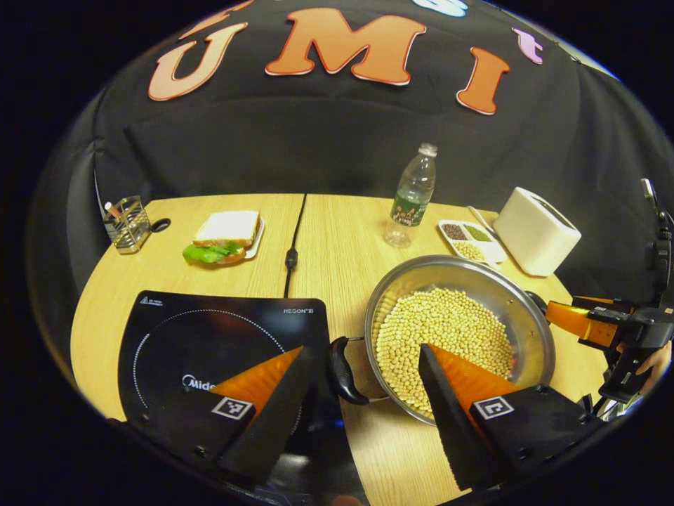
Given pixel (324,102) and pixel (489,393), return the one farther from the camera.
pixel (324,102)
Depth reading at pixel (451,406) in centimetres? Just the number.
6.4
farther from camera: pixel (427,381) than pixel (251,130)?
No.
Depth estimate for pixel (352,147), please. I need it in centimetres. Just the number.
49.1
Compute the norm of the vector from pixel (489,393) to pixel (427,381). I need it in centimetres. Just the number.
4.3
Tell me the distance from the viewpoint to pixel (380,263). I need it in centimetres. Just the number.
33.6
